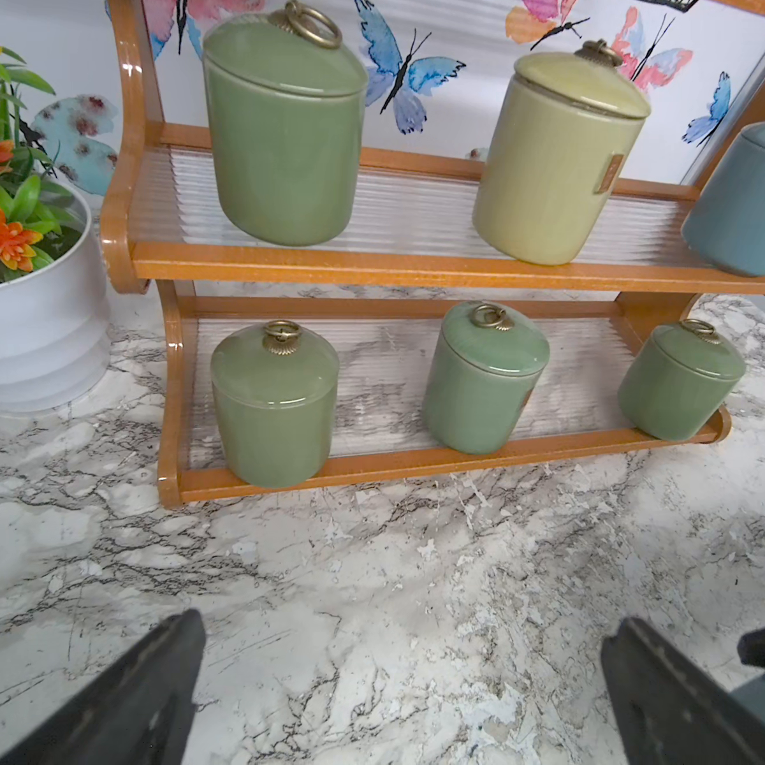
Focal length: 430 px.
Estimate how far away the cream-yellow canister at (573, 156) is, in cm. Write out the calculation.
Actual size ≈ 7.2 cm
Endpoints: (498, 119), (616, 177)
Apparent size = √((616 − 498)² + (177 − 119)²) = 131 px
Distance = focal length × actual size / apparent size = 430 × 7.2 / 131 = 23.6 cm
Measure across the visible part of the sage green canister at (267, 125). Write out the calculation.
Actual size ≈ 7.1 cm
Endpoints: (209, 131), (362, 116)
Apparent size = √((362 − 209)² + (131 − 116)²) = 154 px
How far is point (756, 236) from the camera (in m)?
0.30
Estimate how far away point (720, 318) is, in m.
0.59
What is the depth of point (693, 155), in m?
0.72
